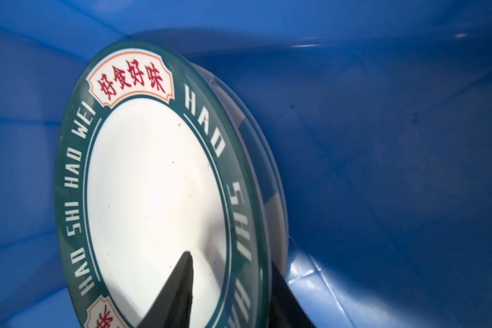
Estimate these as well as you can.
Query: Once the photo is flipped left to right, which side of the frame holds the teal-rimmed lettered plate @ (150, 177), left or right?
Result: Right.
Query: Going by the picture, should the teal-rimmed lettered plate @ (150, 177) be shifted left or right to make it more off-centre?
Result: Left.
